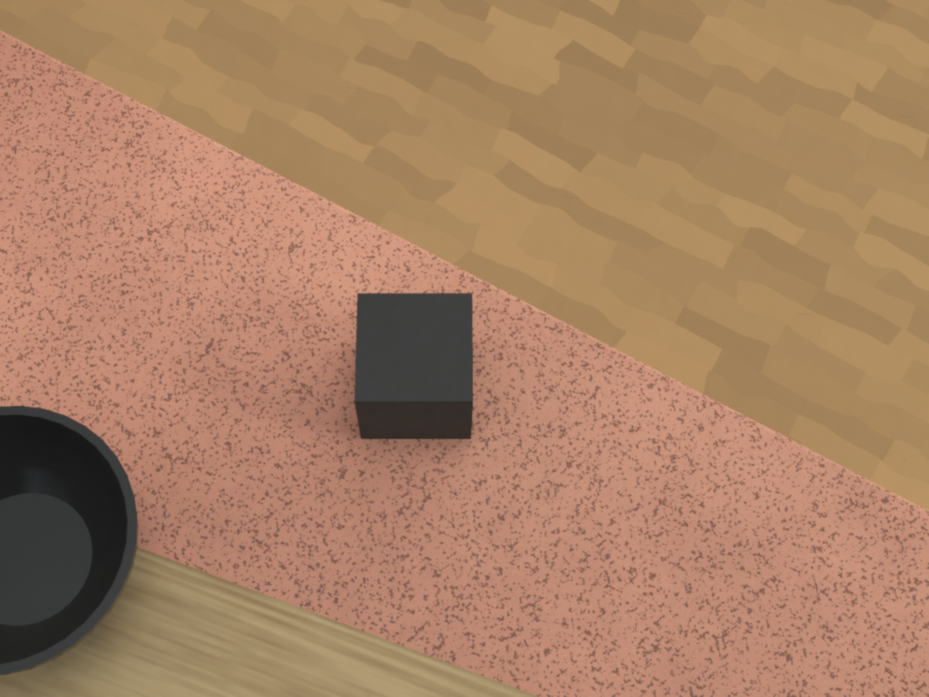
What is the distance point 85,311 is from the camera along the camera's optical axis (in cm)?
48.8

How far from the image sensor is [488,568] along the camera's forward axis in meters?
0.455

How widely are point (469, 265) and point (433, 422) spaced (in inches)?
39.56

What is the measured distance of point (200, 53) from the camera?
155.0cm

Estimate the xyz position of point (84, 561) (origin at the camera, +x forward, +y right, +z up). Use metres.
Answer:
(0.450, -0.123, -0.069)

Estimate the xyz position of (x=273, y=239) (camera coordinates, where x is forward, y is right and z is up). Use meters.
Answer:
(0.500, -0.069, 0.039)

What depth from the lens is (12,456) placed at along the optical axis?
45.3cm

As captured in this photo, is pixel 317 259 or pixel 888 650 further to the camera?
pixel 317 259

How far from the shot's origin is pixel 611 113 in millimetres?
1528

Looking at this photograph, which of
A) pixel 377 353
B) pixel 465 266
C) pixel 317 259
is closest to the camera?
pixel 377 353

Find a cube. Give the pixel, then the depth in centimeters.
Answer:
[414,365], 44.2 centimeters

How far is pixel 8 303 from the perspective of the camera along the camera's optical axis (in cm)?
48.9

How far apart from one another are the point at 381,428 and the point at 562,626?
3.46 inches

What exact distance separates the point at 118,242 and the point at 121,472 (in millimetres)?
103

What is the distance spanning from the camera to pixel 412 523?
18.13 inches

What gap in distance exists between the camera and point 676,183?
4.906 ft

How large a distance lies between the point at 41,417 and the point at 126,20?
3.998ft

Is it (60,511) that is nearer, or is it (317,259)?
(60,511)
